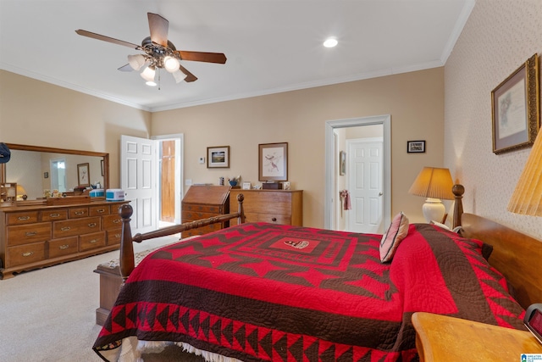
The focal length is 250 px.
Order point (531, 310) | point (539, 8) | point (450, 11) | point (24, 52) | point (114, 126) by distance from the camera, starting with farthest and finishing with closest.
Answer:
point (114, 126) > point (24, 52) > point (450, 11) > point (539, 8) > point (531, 310)

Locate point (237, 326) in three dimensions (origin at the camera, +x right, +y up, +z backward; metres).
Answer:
(-0.16, -0.70, -1.19)

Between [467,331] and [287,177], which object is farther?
[287,177]

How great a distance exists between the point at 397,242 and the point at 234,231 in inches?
52.8

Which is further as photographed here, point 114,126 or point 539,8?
point 114,126

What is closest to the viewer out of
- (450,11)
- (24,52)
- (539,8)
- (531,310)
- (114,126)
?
(531,310)

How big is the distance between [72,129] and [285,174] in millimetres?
3586

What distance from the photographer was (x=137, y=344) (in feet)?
4.65

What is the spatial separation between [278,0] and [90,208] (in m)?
3.89

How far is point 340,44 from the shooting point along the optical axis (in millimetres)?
2814

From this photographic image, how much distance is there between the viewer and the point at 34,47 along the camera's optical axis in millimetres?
2875

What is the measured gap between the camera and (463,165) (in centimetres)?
226

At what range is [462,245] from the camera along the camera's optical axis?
1.18 m

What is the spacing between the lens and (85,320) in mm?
2143

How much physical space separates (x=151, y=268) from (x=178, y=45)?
2.52 meters

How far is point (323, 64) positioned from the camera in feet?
10.8

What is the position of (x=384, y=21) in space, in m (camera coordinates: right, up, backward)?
(1.09, 1.53, -2.39)

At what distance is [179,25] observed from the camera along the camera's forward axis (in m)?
2.43

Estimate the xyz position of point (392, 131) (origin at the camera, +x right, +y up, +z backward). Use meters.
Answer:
(1.67, 0.68, -3.42)

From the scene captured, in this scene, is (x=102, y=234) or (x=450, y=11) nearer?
(x=450, y=11)

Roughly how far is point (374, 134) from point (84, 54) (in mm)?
5189

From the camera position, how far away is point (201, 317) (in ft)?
4.15

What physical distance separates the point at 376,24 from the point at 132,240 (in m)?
2.84
